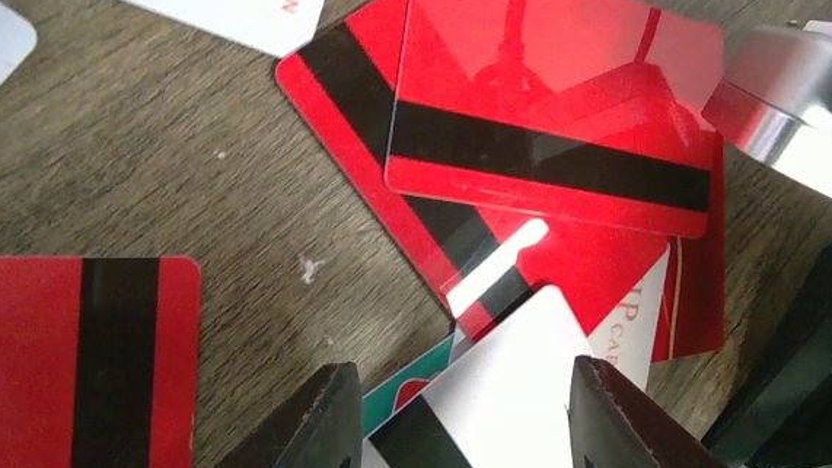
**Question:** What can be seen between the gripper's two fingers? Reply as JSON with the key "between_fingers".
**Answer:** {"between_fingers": "white card with a black stripe"}

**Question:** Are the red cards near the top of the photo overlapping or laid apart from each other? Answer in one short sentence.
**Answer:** They are overlapping one another.

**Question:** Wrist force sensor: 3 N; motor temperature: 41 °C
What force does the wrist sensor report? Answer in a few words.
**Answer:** 3 N

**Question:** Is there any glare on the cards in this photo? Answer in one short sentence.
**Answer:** Yes, bright light reflects off some of the glossy red cards.

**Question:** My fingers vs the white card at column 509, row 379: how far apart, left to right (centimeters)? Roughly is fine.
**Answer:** right: 1 cm

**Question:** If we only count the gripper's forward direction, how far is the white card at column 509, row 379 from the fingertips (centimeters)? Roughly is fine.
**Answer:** about 2 cm

